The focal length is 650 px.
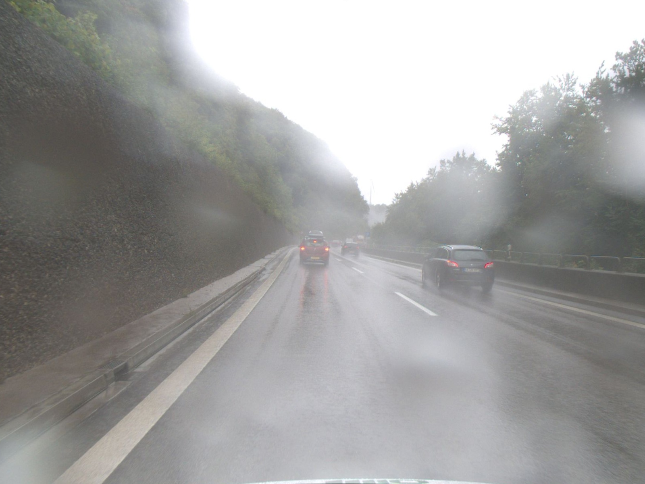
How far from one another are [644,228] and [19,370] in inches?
1511

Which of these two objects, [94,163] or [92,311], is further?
[94,163]

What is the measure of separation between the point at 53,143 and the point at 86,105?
2.27 metres

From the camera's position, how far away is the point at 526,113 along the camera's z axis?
6650 centimetres

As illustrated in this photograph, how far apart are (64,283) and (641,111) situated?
45.4 meters

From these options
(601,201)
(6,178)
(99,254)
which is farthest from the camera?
(601,201)

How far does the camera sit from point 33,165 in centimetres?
804

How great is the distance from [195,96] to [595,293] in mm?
23551

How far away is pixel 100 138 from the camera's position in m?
11.2

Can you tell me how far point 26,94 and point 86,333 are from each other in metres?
2.96

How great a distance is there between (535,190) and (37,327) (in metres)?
56.2

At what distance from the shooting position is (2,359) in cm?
614

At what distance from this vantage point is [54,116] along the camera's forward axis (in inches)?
361

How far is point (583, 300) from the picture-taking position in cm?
1748

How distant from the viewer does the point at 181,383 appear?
6915mm

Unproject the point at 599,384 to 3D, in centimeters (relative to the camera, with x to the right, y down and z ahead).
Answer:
(307, 150, 713)

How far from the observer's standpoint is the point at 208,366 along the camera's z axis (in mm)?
7822

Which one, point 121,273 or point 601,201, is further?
point 601,201

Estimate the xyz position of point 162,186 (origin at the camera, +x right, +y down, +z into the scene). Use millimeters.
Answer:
(-3756, -1242, 15385)

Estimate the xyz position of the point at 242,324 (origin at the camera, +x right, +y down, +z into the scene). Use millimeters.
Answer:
(-1432, 1402, 11692)

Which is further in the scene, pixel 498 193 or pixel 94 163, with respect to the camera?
pixel 498 193

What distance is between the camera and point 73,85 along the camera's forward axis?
1055 cm

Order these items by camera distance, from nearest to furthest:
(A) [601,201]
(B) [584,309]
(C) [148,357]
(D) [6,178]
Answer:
(D) [6,178] < (C) [148,357] < (B) [584,309] < (A) [601,201]
